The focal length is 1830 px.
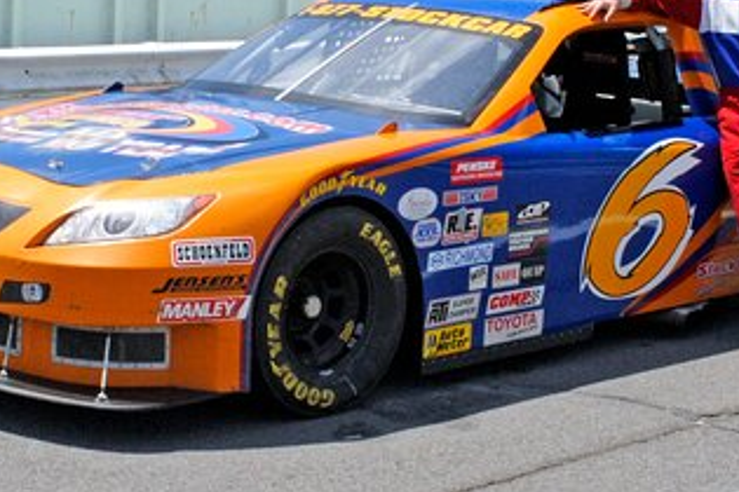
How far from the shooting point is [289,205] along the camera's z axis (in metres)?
5.85

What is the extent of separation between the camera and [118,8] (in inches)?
599

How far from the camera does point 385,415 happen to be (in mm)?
6201

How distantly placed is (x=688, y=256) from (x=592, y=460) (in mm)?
1808

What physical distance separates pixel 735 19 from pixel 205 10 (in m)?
9.13

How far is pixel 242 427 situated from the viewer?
6009mm

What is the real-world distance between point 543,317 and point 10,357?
207 centimetres

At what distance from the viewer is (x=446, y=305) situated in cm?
641

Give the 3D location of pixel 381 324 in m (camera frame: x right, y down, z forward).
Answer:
(0.04, 0.26, 6.20)

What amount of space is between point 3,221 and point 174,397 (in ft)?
2.52

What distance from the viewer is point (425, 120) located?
6596 mm

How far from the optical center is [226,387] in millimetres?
5747

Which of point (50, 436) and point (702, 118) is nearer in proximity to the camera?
point (50, 436)

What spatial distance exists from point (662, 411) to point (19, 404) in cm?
221

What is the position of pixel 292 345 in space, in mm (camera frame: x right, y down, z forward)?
(-254, 326, 6025)

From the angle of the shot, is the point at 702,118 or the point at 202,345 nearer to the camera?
the point at 202,345

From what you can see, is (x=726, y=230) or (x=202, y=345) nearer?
(x=202, y=345)

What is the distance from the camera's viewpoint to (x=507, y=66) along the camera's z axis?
6829 millimetres

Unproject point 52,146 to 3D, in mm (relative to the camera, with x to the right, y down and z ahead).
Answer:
(-1078, -339, 6206)

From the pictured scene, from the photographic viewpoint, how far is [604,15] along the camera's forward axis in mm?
7146

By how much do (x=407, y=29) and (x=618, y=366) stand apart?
1.55 meters
